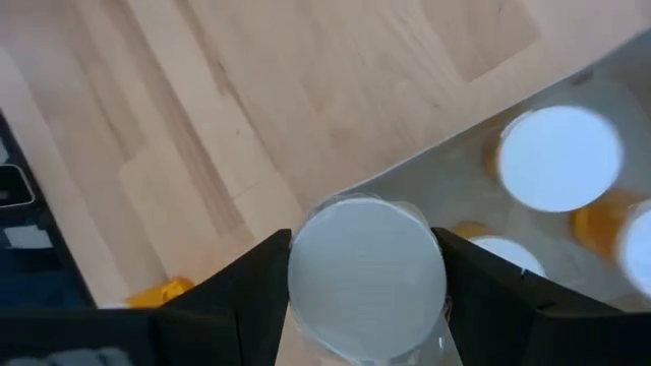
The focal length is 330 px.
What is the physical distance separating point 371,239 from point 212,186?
0.667ft

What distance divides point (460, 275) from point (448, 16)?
0.183 metres

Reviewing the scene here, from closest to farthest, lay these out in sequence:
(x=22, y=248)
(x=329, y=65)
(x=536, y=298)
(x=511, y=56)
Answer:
(x=536, y=298)
(x=511, y=56)
(x=329, y=65)
(x=22, y=248)

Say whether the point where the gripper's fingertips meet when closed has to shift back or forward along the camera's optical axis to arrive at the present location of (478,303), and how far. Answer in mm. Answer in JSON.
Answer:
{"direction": "back", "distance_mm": 34}

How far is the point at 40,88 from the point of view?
1.015 ft

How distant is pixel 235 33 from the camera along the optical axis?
0.248 metres

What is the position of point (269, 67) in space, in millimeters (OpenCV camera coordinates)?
(-43, -87, 243)

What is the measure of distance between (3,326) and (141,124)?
0.282 m

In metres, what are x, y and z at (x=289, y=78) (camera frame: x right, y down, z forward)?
(-0.027, -0.077, 0.239)

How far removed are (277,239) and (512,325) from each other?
61 mm

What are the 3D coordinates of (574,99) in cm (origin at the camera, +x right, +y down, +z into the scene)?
(14.4, -5.0, 19.0)

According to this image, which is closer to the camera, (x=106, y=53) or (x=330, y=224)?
(x=330, y=224)

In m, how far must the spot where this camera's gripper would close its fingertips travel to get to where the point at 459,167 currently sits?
0.130

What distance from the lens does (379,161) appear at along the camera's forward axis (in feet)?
0.741

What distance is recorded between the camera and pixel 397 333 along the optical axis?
91 millimetres

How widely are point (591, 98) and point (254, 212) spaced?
0.231 meters

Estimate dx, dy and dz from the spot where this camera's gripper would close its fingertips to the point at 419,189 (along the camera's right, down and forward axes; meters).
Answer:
(0.051, -0.015, 0.110)

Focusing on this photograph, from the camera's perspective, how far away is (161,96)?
0.891 ft

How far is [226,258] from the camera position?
0.876ft

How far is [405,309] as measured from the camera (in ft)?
0.297

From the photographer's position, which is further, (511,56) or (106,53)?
(106,53)

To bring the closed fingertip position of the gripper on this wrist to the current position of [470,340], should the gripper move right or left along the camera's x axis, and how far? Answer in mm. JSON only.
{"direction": "right", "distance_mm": 25}

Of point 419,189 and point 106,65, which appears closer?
point 419,189

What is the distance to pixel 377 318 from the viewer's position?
0.301 ft

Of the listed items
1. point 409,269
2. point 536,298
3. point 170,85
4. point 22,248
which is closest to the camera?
point 536,298

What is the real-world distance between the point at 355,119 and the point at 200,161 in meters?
0.130

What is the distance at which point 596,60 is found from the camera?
0.612 ft
